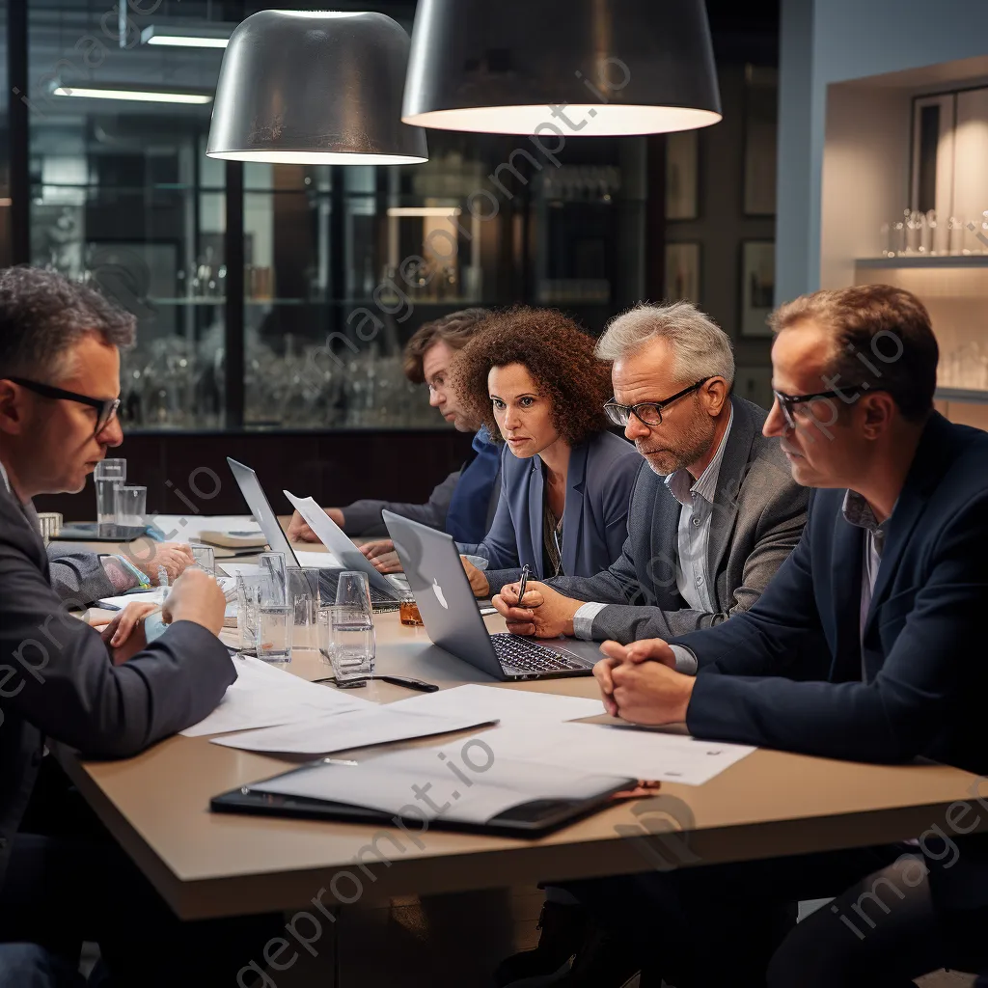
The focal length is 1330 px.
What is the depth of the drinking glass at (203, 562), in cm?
289.3
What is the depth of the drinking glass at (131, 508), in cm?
385.2
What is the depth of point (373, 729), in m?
1.718
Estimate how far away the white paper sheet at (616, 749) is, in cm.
163.8
